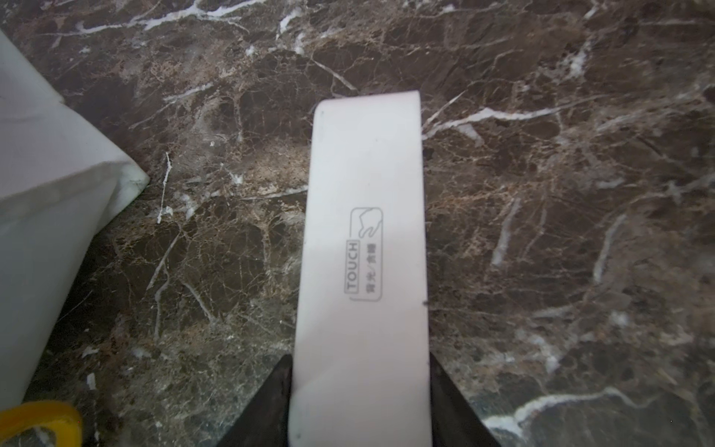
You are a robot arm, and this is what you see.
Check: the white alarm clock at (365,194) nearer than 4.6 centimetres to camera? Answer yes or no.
no
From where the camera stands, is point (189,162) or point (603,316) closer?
point (603,316)
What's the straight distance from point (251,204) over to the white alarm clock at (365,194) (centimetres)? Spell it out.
twelve centimetres
